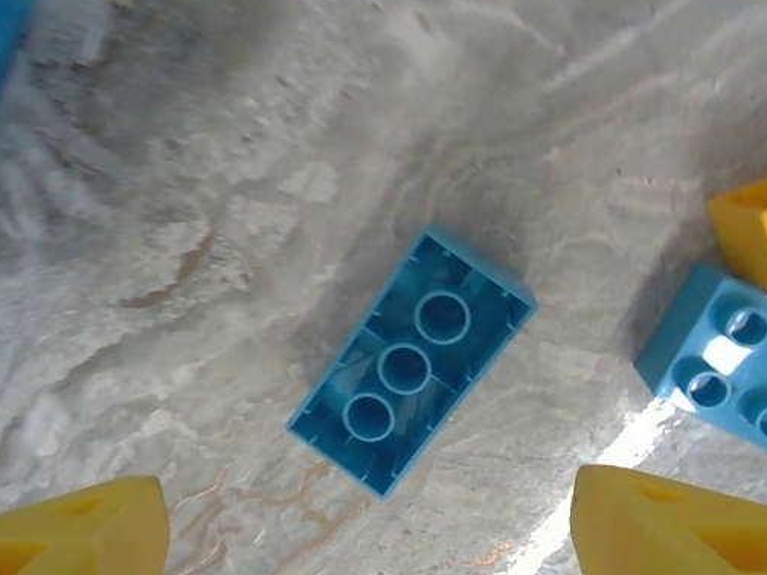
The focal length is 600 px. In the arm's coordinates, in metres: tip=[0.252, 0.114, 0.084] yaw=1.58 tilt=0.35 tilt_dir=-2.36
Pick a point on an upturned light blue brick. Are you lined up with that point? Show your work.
Upturned light blue brick: at (410, 362)
Where the gripper would land: (422, 377)
Error right in the picture ≈ -0.004 m
Error up in the picture ≈ 0.002 m
Picture right, in the arm's axes = (cos(yaw), sin(yaw)) = (cos(1.58), sin(1.58)) = (-0.009, 1.000)
Picture up, in the arm's axes = (-sin(yaw), cos(yaw)) = (-1.000, -0.009)
Move = error right * picture right + error up * picture up = -0.004 * (-0.009, 1.000) + 0.002 * (-1.000, -0.009) = (-0.002, -0.004) m
Goal = tip + move = (0.252, 0.114) + (-0.002, -0.004) = (0.250, 0.110) m
Length of the move = sqrt((-0.002)^2 + (-0.004)^2) = 0.004 m
Lined up (within 0.02 m)? 0.004 < 0.02, so yes
